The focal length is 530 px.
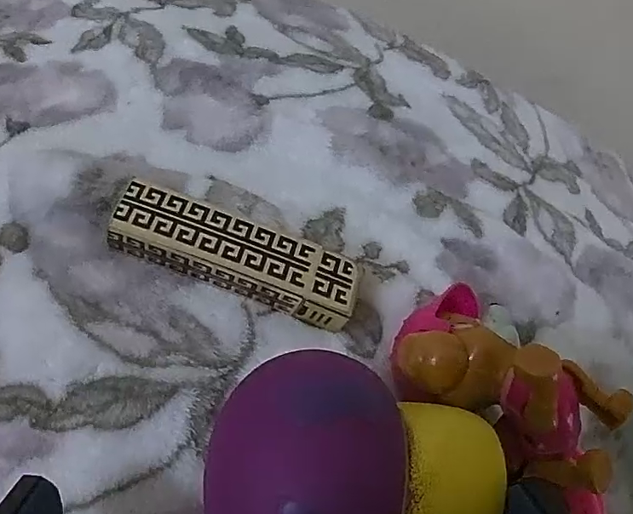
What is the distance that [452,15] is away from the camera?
313mm

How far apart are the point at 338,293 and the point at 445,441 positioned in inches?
2.40

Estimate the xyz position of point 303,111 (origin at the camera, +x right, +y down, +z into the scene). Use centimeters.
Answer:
(-0.5, -6.4, 22.6)

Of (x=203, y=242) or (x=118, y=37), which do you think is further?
(x=118, y=37)

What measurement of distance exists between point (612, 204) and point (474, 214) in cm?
13.1

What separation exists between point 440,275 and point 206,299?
8.9 centimetres

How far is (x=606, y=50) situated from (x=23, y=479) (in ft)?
1.286

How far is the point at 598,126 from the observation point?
1.145 feet

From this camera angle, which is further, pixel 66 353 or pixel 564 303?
pixel 564 303

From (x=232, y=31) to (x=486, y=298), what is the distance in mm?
176

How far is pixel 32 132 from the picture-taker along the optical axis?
17.5 cm

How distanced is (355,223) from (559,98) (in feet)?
0.792

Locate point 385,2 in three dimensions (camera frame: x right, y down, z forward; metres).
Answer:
(0.047, -0.168, 0.314)

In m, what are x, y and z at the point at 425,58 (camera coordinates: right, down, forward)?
(0.066, -0.120, 0.293)

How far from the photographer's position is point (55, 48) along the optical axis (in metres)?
0.205

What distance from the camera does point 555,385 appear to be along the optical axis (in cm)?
11.9

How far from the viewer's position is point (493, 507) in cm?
10.7

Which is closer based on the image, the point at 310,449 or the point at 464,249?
the point at 310,449

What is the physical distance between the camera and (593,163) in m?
0.303

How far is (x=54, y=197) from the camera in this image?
161mm

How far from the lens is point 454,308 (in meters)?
0.154

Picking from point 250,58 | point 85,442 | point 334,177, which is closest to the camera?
point 85,442

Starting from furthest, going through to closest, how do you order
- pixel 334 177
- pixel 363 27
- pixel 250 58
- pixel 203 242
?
pixel 363 27, pixel 250 58, pixel 334 177, pixel 203 242
